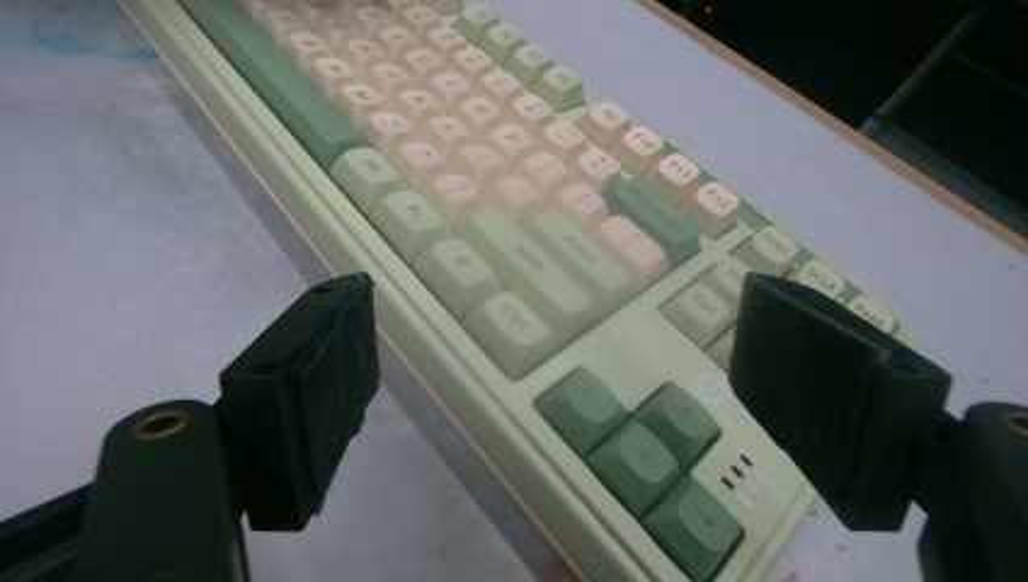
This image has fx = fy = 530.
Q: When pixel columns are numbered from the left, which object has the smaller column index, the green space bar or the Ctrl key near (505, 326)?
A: The green space bar.
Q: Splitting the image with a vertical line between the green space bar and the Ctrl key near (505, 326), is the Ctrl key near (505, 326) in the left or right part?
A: Right.
